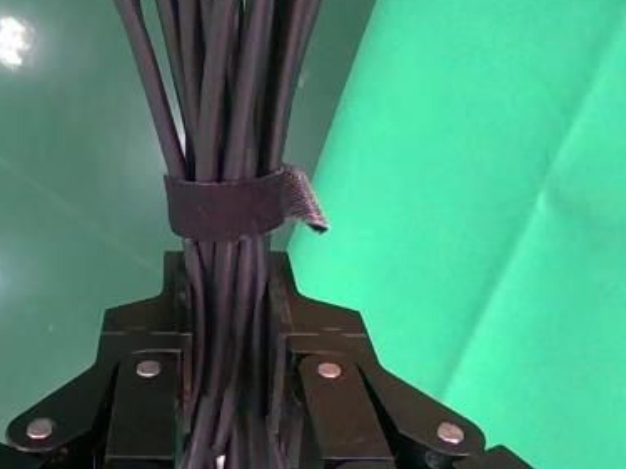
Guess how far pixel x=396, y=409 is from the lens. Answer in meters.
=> 0.116 meters
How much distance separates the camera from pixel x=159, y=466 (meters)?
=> 0.096 meters
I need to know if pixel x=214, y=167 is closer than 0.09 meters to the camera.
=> no
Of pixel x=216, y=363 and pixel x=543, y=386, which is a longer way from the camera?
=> pixel x=543, y=386
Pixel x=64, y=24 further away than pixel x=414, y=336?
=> yes
